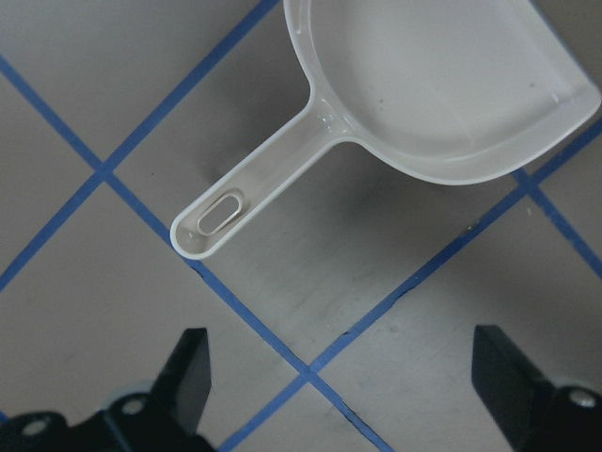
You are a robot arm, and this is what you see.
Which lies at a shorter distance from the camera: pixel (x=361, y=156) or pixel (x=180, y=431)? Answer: pixel (x=180, y=431)
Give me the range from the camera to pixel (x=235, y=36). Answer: 0.327 meters
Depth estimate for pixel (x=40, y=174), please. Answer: 0.351 meters
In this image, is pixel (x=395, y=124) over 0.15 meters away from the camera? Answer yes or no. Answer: yes
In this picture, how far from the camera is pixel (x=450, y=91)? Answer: 0.327 meters
